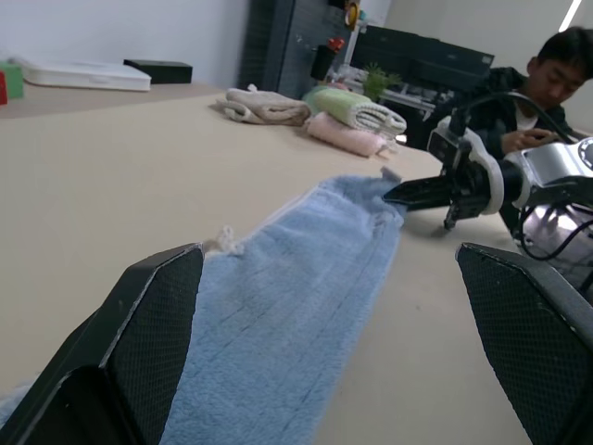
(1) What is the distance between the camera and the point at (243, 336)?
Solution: around 18.7 centimeters
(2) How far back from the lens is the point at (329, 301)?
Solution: around 23.5 centimeters
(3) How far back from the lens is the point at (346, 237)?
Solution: around 31.7 centimeters
